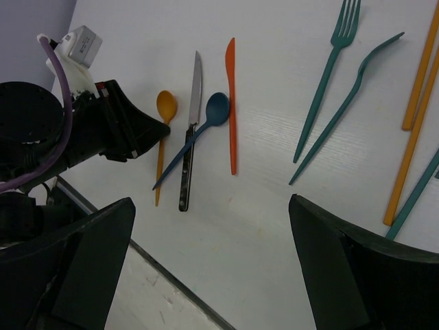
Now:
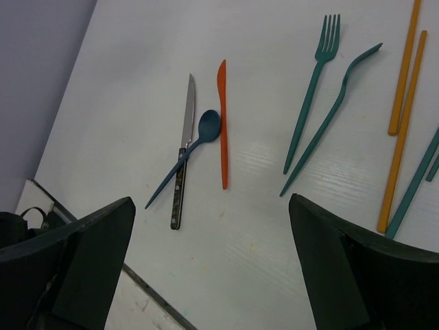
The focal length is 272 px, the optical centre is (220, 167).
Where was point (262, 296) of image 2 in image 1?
[269, 277]
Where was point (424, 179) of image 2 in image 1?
[434, 176]
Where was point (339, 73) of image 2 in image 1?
[356, 62]
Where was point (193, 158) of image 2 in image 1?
[200, 141]
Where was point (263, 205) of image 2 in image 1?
[272, 192]
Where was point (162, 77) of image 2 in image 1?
[165, 52]
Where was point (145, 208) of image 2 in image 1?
[153, 190]
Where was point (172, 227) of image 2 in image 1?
[180, 209]
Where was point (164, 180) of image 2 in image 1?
[171, 163]
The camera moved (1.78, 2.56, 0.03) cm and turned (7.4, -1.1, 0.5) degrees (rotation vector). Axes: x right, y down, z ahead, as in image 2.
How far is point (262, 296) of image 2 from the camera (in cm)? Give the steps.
Same point in image 1: (269, 277)
Lens distortion: small
With the camera's turn undone = (269, 277) rotated by (-7.4, 1.1, -0.5) degrees = (279, 320)
Parallax in y = 320 - 296 = 24 px
Pixels from centre = 320 - 167 = 153 px
Depth = (focal length × move down - pixels from centre × move ahead) / parallax = (272 × 2.56 - 153 × 0.03) / 24 = (696.32 - 4.59) / 24 = 691.73 / 24 = 28.8 cm
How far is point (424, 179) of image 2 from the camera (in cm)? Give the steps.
Same point in image 1: (434, 176)
Lens distortion: small
With the camera's turn undone = (434, 176) rotated by (-7.4, 1.1, -0.5) degrees = (446, 210)
Parallax in y = 210 - 179 = 31 px
Pixels from centre = 210 - 167 = 43 px
Depth = (focal length × move down - pixels from centre × move ahead) / parallax = (272 × 2.56 - 43 × 0.03) / 31 = (696.32 - 1.29) / 31 = 695.03 / 31 = 22.4 cm
